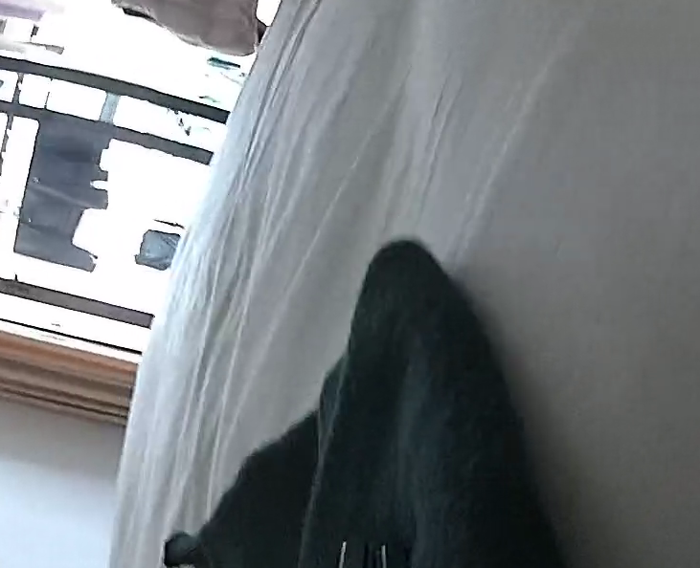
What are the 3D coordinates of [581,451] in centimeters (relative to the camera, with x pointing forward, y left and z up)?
(8.3, -3.6, -2.5)

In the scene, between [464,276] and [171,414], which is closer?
[464,276]

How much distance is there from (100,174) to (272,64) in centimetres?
192.0

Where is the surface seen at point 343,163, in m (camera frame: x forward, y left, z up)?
(0.259, 0.003, 0.054)

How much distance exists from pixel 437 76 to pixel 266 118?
38.9cm

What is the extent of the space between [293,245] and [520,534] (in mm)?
224

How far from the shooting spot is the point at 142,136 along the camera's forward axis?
2300 millimetres

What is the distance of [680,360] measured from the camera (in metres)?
0.072

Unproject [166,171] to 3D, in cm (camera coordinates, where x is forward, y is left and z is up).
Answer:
(243.9, 79.5, 51.3)

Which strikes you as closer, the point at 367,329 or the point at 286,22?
the point at 367,329

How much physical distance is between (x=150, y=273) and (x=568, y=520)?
2725mm

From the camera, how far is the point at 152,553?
479 millimetres

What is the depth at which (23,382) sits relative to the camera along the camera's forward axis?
214.9 cm

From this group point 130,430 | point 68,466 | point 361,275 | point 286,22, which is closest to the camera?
point 361,275

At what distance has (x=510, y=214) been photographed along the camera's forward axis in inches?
4.89

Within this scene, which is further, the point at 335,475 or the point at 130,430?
the point at 130,430

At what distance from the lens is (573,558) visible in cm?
7.6

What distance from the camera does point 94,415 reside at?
2.258 meters

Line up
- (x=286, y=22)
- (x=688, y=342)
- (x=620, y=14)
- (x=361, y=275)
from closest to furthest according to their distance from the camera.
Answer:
(x=688, y=342) → (x=620, y=14) → (x=361, y=275) → (x=286, y=22)

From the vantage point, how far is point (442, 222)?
0.153m

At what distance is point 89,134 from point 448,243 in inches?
98.20

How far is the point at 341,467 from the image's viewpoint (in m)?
0.147

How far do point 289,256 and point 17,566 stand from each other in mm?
1776
